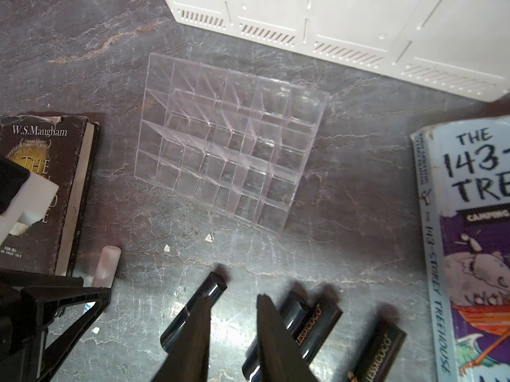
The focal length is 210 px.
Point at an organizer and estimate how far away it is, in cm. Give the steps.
Pixel: (229, 125)
Edge pixels: (140, 123), (305, 163)
Apparent size = √((305 - 140)² + (163 - 123)²) = 170 px
Actual size ≈ 19.2 cm
Distance = focal length · actual size / apparent size = 210 · 19.2 / 170 = 23.7 cm
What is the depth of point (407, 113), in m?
0.193
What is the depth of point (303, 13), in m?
0.181
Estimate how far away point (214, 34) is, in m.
0.252
